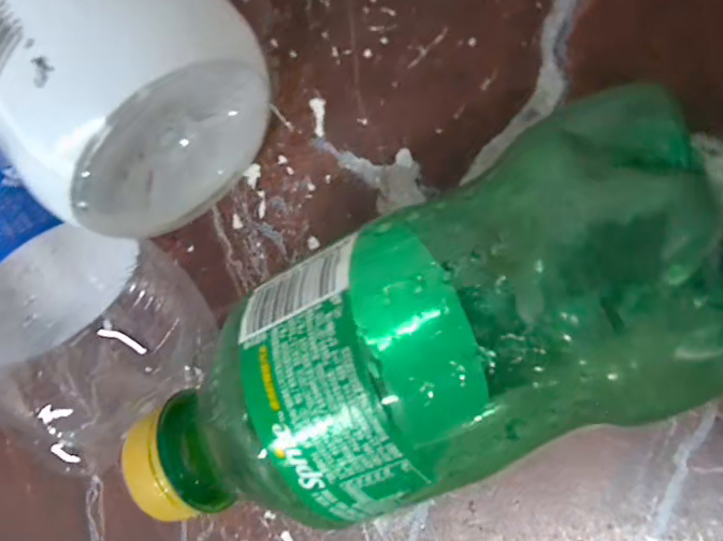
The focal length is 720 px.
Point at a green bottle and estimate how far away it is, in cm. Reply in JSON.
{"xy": [539, 306], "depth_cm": 13.2}
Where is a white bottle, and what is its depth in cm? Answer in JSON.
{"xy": [102, 59], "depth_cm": 15.5}
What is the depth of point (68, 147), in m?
0.159
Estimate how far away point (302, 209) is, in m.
0.216
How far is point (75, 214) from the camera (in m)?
0.174
